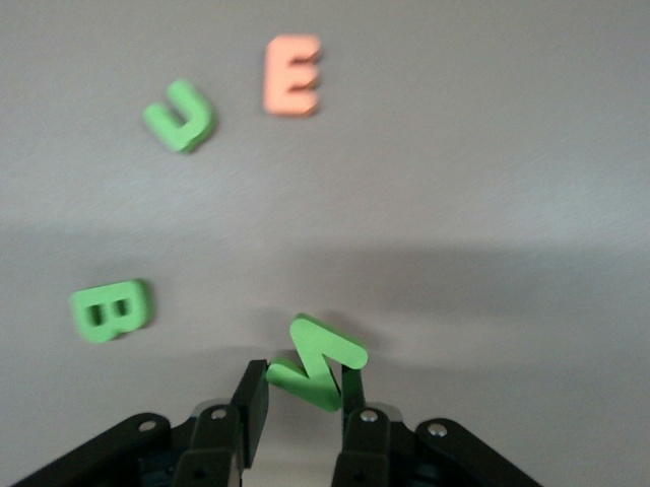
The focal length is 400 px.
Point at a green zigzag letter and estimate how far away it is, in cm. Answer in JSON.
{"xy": [319, 340], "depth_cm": 15.3}
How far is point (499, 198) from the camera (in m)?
0.177
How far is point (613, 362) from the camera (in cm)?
17.9
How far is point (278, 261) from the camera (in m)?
0.179
